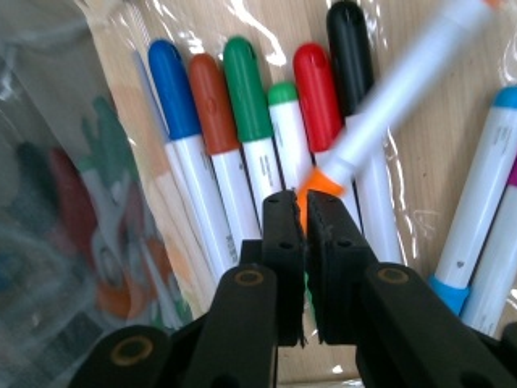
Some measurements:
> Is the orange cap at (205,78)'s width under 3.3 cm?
yes
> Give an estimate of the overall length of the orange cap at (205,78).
It comes to about 4.5 cm.
